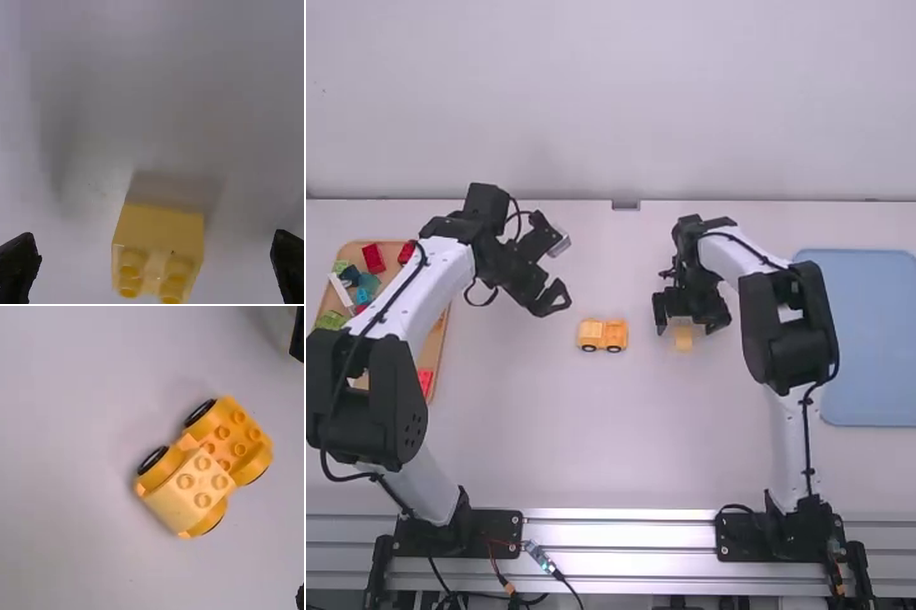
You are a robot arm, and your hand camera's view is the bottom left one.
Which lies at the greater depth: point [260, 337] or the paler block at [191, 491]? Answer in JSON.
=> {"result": "point [260, 337]"}
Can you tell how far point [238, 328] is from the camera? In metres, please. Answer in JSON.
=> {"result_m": 0.274}
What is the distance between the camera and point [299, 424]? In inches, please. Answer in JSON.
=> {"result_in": 11.1}
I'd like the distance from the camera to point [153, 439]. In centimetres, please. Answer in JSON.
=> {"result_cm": 25.1}
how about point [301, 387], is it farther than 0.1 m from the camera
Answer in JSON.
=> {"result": true}
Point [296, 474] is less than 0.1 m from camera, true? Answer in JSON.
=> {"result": false}
